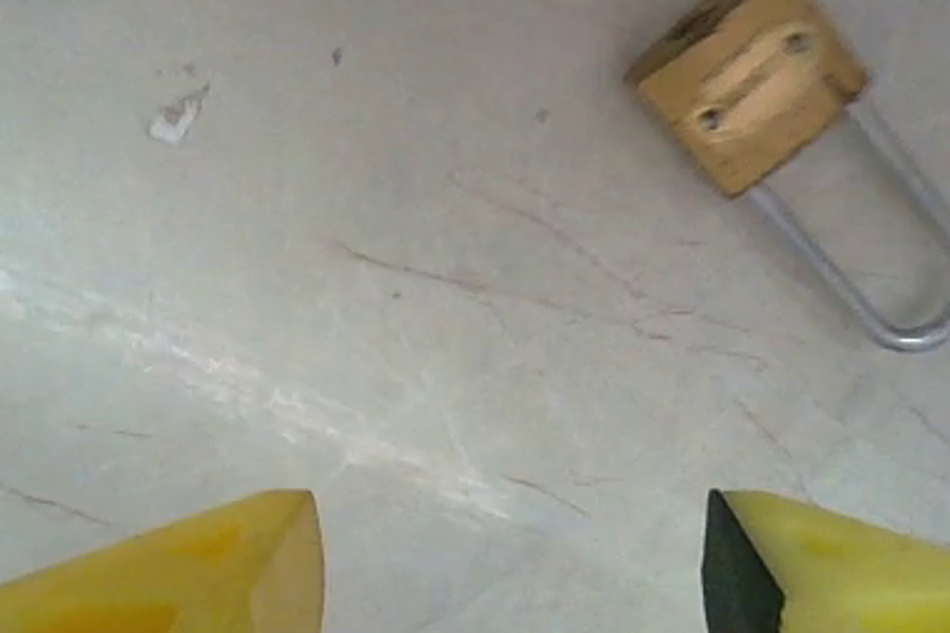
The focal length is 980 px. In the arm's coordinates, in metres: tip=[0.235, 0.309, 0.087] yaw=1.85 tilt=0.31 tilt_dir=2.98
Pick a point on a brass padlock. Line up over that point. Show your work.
Brass padlock: at (749, 78)
Where the gripper would land: (453, 304)
Gap right in the image: about 0.045 m
Gap up in the image: about 0.038 m
Image right, in the arm's axes = (cos(yaw), sin(yaw)) = (cos(1.85), sin(1.85)) = (-0.276, 0.961)
Image up, in the arm's axes = (-sin(yaw), cos(yaw)) = (-0.961, -0.276)
Move = gap right * image right + gap up * image up = 0.045 * (-0.276, 0.961) + 0.038 * (-0.961, -0.276) = (-0.049, 0.033) m
New position = tip + move = (0.235, 0.309) + (-0.049, 0.033) = (0.186, 0.342) m
Length of the move = sqrt((-0.049)^2 + 0.033^2) = 0.059 m
Already lined up (within 0.02 m)? 0.059 >= 0.02, so no
